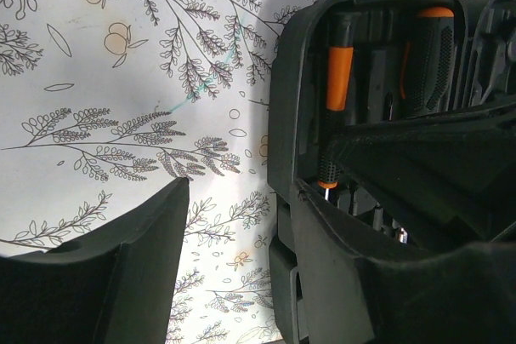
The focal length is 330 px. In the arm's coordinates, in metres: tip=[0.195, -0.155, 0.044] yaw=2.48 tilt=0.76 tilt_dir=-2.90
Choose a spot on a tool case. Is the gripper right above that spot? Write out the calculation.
Tool case: at (483, 67)
Spot straight below the gripper: (204, 160)
Gap right in the picture ~ 0.246 m
Gap up in the picture ~ 0.041 m
Picture right, in the arm's axes = (cos(yaw), sin(yaw)) = (cos(2.48), sin(2.48)) = (-0.789, 0.614)
Picture up, in the arm's axes = (-sin(yaw), cos(yaw)) = (-0.614, -0.789)
Move = gap right * picture right + gap up * picture up = 0.246 * (-0.789, 0.614) + 0.041 * (-0.614, -0.789) = (-0.219, 0.119) m
New position = tip + move = (0.195, -0.155) + (-0.219, 0.119) = (-0.024, -0.036) m
Distance to move = sqrt((-0.219)**2 + 0.119**2) = 0.249 m
Lined up (within 0.02 m)? 0.249 >= 0.02, so no
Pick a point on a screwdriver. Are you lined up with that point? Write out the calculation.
Screwdriver: at (343, 20)
Spot straight below the gripper: (204, 160)
Gap right in the picture ~ 0.056 m
Gap up in the picture ~ 0.070 m
Picture right, in the arm's axes = (cos(yaw), sin(yaw)) = (cos(2.48), sin(2.48)) = (-0.789, 0.614)
Picture up, in the arm's axes = (-sin(yaw), cos(yaw)) = (-0.614, -0.789)
Move = gap right * picture right + gap up * picture up = 0.056 * (-0.789, 0.614) + 0.070 * (-0.614, -0.789) = (-0.087, -0.021) m
New position = tip + move = (0.195, -0.155) + (-0.087, -0.021) = (0.108, -0.176) m
Distance to move = sqrt((-0.087)**2 + (-0.021)**2) = 0.089 m
Lined up (within 0.02 m)? 0.089 >= 0.02, so no
